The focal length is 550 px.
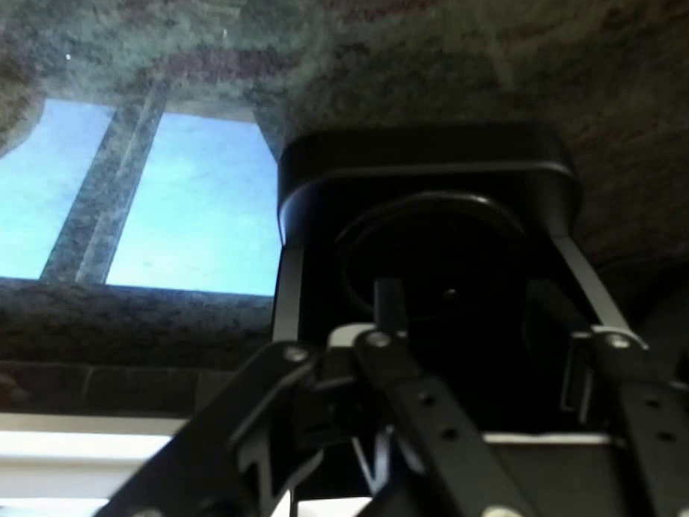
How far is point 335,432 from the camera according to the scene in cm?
12.0

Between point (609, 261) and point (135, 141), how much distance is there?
0.38 m

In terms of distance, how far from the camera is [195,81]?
0.32 m

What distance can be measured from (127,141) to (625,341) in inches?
12.58

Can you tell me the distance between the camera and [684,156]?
376mm

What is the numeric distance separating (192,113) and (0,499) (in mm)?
380

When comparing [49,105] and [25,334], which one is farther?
[25,334]

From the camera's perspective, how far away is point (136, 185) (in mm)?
379

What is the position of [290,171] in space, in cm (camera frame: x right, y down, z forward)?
(-3.3, -5.4, 34.1)

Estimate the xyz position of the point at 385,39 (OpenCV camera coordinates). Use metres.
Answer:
(0.023, -0.123, 0.308)

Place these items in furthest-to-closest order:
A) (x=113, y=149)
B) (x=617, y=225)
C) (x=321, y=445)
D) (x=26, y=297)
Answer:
1. (x=26, y=297)
2. (x=617, y=225)
3. (x=113, y=149)
4. (x=321, y=445)

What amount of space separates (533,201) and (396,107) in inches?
4.11

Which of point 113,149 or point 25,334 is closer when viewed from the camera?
point 113,149

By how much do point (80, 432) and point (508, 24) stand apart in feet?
1.46

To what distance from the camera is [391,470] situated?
0.10 metres

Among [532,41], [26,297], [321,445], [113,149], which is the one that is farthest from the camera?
[26,297]

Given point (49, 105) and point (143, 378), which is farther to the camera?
point (143, 378)

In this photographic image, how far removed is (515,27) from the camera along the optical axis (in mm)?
305

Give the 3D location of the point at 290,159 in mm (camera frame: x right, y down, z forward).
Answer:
(-34, -62, 347)

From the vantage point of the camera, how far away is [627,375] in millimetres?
108

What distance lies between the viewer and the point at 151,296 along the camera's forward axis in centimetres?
46.2

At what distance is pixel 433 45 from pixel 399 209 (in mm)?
98

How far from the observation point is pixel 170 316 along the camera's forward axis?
48.2 centimetres
